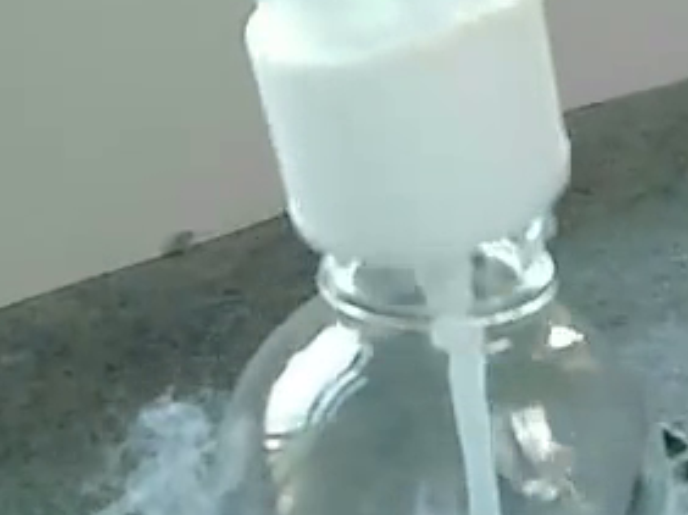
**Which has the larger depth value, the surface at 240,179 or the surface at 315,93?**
The surface at 240,179

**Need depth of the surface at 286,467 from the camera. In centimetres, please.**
About 10.6 centimetres

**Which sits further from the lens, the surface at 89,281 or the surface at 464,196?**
The surface at 89,281

